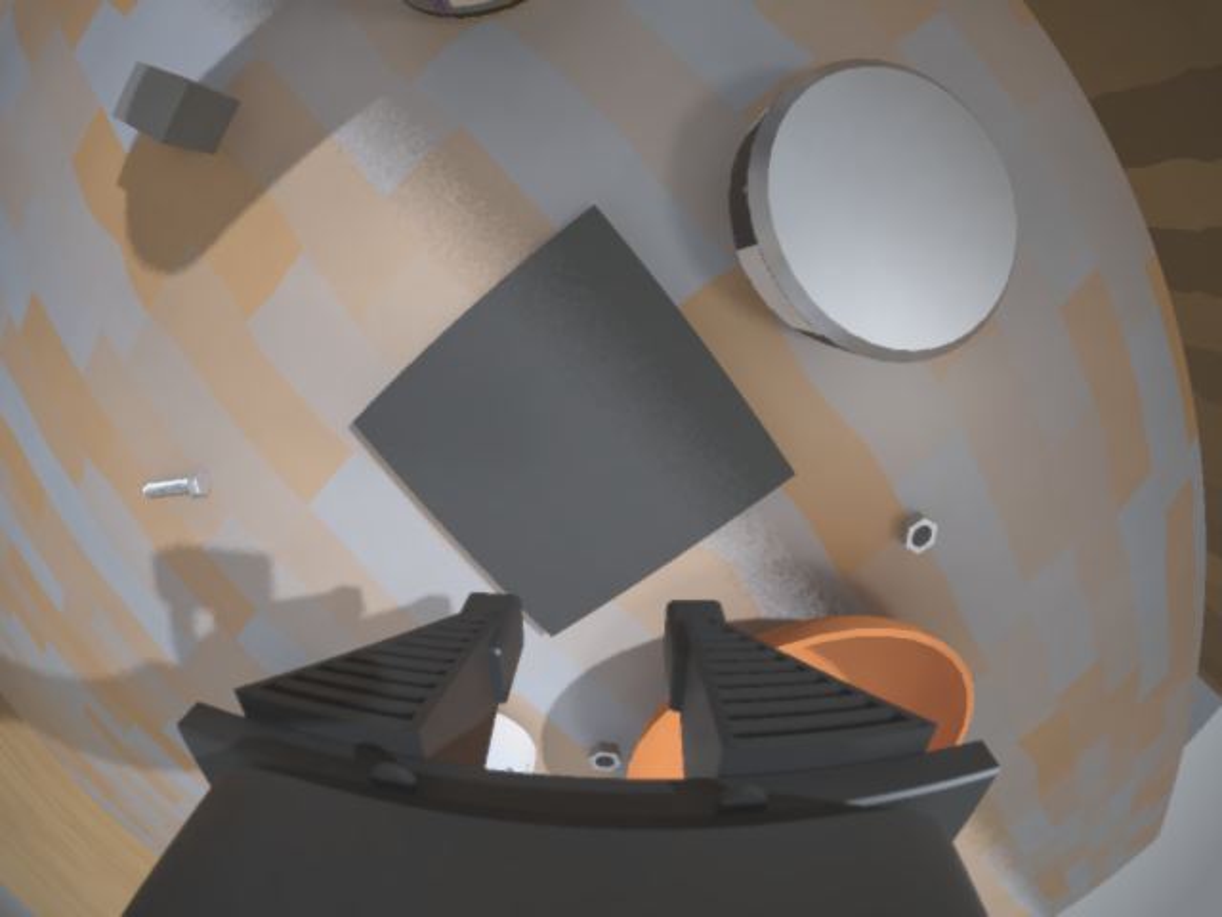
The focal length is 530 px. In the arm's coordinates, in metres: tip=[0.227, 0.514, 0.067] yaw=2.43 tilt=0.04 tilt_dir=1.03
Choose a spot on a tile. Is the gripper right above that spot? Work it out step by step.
Tile: pixel (573, 428)
Where the gripper would land: (606, 481)
Offset right in the picture ~ -0.011 m
Offset up in the picture ~ 0.017 m
Picture right, in the arm's axes = (cos(yaw), sin(yaw)) = (cos(2.43), sin(2.43)) = (-0.757, 0.653)
Picture up, in the arm's axes = (-sin(yaw), cos(yaw)) = (-0.653, -0.757)
Move = offset right * picture right + offset up * picture up = -0.011 * (-0.757, 0.653) + 0.017 * (-0.653, -0.757) = (-0.003, -0.020) m
Goal = tip + move = (0.227, 0.514) + (-0.003, -0.020) = (0.224, 0.494) m
Distance to move = sqrt((-0.003)**2 + (-0.020)**2) = 0.02022 m
Lined up (within 0.02 m)? 0.02022 >= 0.02, so no
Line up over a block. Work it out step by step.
Block: pixel (174, 109)
Where the gripper would land: (606, 481)
Offset right in the picture ~ -0.143 m
Offset up in the picture ~ 0.133 m
Picture right, in the arm's axes = (cos(yaw), sin(yaw)) = (cos(2.43), sin(2.43)) = (-0.757, 0.653)
Picture up, in the arm's axes = (-sin(yaw), cos(yaw)) = (-0.653, -0.757)
Move = offset right * picture right + offset up * picture up = -0.143 * (-0.757, 0.653) + 0.133 * (-0.653, -0.757) = (0.021, -0.194) m
Goal = tip + move = (0.227, 0.514) + (0.021, -0.194) = (0.248, 0.320) m
Distance to move = sqrt(0.021**2 + (-0.194)**2) = 0.195 m
Lined up before moving (within 0.02 m)? 0.195 >= 0.02, so no
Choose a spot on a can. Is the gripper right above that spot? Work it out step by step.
Can: pixel (873, 213)
Where the gripper would land: (606, 481)
Offset right in the picture ~ 0.066 m
Offset up in the picture ~ 0.084 m
Picture right, in the arm's axes = (cos(yaw), sin(yaw)) = (cos(2.43), sin(2.43)) = (-0.757, 0.653)
Picture up, in the arm's axes = (-sin(yaw), cos(yaw)) = (-0.653, -0.757)
Move = offset right * picture right + offset up * picture up = 0.066 * (-0.757, 0.653) + 0.084 * (-0.653, -0.757) = (-0.105, -0.020) m
Goal = tip + move = (0.227, 0.514) + (-0.105, -0.020) = (0.122, 0.494) m
Distance to move = sqrt((-0.105)**2 + (-0.020)**2) = 0.107 m
Lined up (within 0.02 m)? 0.107 >= 0.02, so no
